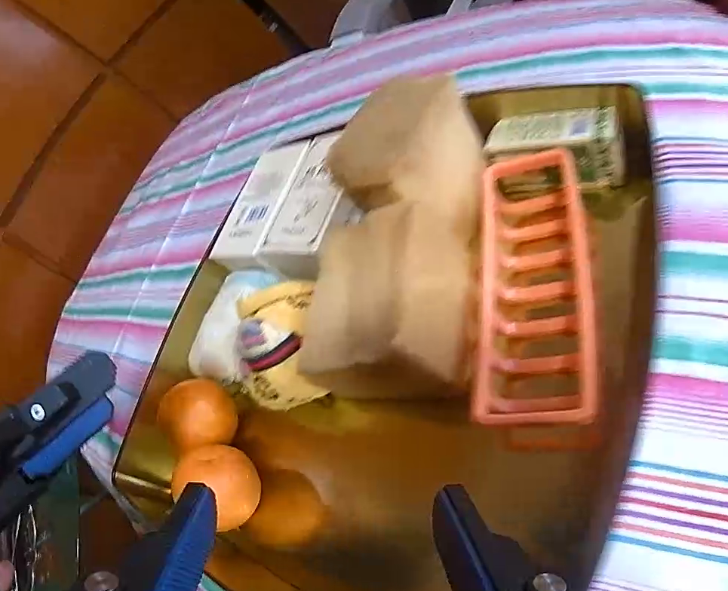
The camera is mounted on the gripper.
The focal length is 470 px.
checking depth order, the orange rack near (536, 287) or the surface at (626, 68) nearer the camera?

the orange rack near (536, 287)

i need the depth for the green carton near (559, 140)
Give it in centimeters.

20.6 cm

Does the camera see the gold tray near (400, 566) from a shorter distance than the surface at (29, 231)? Reply YES or NO.

YES

